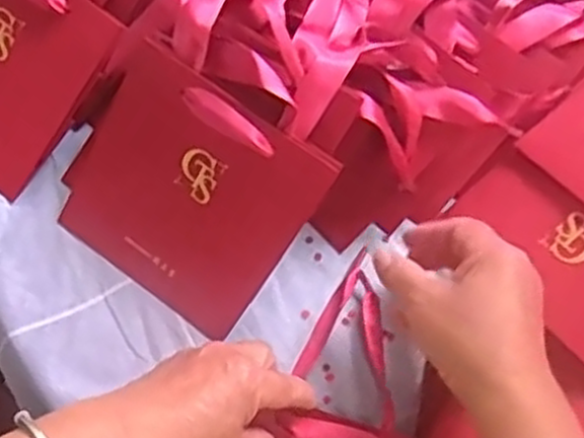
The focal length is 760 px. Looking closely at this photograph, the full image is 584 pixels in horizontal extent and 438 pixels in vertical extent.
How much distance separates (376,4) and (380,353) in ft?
0.742

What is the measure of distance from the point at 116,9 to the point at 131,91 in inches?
2.52

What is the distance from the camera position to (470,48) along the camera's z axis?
531mm

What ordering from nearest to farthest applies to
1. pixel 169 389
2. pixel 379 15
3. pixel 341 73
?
pixel 169 389
pixel 341 73
pixel 379 15

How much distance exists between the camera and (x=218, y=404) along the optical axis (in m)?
0.390

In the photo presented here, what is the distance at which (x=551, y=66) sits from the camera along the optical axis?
553 millimetres

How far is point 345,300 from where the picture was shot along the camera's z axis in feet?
1.656

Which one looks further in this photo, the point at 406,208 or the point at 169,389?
the point at 406,208

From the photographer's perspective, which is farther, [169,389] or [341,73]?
[341,73]

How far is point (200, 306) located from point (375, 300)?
0.384 ft

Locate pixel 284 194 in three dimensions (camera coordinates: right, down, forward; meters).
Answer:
(-0.006, -0.014, 0.455)

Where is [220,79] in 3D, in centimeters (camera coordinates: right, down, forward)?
(-4.4, -8.3, 45.8)

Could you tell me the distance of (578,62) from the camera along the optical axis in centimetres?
56.0

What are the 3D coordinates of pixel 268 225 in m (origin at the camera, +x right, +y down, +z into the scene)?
(-0.015, 0.004, 0.461)

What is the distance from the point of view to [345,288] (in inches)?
19.94

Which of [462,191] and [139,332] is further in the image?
[462,191]

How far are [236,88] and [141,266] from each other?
13.1cm

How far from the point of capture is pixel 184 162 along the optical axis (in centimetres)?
46.7

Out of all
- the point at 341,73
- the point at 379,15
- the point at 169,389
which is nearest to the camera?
the point at 169,389

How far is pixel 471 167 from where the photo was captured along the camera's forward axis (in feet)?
1.773

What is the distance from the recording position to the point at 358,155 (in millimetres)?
519

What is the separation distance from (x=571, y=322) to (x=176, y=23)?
0.304 m

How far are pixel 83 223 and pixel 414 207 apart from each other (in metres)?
0.226
